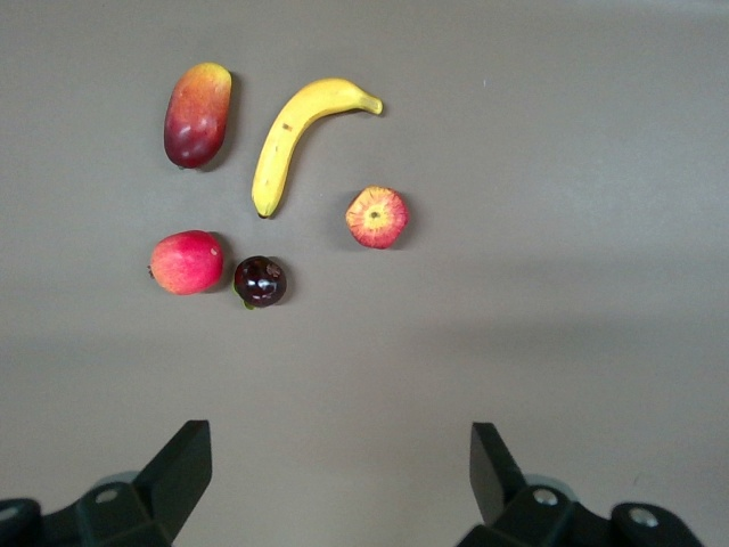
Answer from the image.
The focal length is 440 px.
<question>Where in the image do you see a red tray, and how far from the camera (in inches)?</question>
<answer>not visible</answer>
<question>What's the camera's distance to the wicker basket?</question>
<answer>not in this picture</answer>
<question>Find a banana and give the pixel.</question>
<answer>(291, 143)</answer>
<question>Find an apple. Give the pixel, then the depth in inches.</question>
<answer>(377, 218), 18.7 inches</answer>
